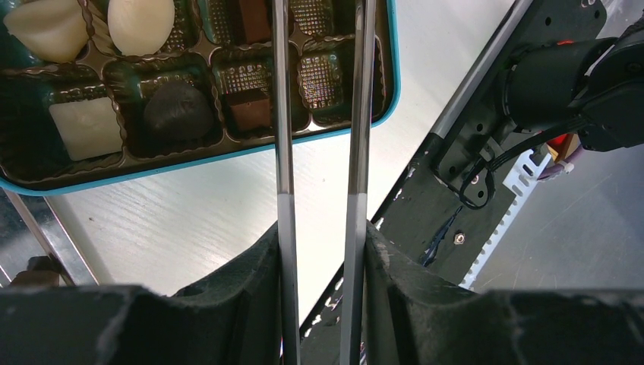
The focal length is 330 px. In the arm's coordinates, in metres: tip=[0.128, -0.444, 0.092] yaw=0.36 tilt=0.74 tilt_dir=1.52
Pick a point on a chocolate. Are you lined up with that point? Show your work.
Chocolate: pixel (249, 103)
Where the gripper would land if lowered vertically: (282, 187)
Offset right in the picture ≈ -0.025 m
Offset up in the picture ≈ 0.054 m
Picture right, in the arm's axes = (cos(yaw), sin(yaw)) = (cos(0.36), sin(0.36)) = (0.936, 0.352)
Picture up, in the arm's axes = (-sin(yaw), cos(yaw)) = (-0.352, 0.936)
Move = offset right · picture right + offset up · picture up = -0.025 · (0.936, 0.352) + 0.054 · (-0.352, 0.936) = (-0.042, 0.042) m
Target = tip + move = (0.128, -0.444) + (-0.042, 0.042) = (0.086, -0.402) m
Length of the move = √((-0.042)² + 0.042²) = 0.059 m
Lined up (within 0.02 m)? 0.059 ≥ 0.02, so no
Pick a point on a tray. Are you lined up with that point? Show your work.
Tray: pixel (226, 68)
Where the gripper would land if lowered vertically: (282, 187)
Offset right in the picture ≈ -0.033 m
Offset up in the picture ≈ 0.073 m
Picture right, in the arm's axes = (cos(yaw), sin(yaw)) = (cos(0.36), sin(0.36)) = (0.936, 0.352)
Picture up, in the arm's axes = (-sin(yaw), cos(yaw)) = (-0.352, 0.936)
Move = offset right · picture right + offset up · picture up = -0.033 · (0.936, 0.352) + 0.073 · (-0.352, 0.936) = (-0.057, 0.057) m
Target = tip + move = (0.128, -0.444) + (-0.057, 0.057) = (0.071, -0.387) m
Length of the move = √((-0.057)² + 0.057²) = 0.081 m
Lined up (within 0.02 m)? 0.081 ≥ 0.02, so no
